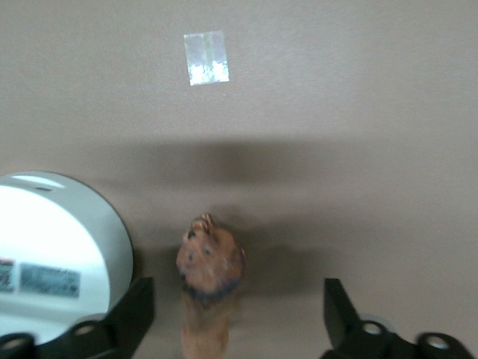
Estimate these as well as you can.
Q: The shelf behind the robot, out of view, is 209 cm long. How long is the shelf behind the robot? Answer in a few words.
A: 209 cm
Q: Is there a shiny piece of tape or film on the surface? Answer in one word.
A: Yes
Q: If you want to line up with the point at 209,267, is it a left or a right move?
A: left
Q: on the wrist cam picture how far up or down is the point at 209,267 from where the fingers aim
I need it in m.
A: up by 0.023
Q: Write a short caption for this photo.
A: Brown figurine between black gripper fingers
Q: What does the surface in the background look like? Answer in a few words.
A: A plain beige-grey surface
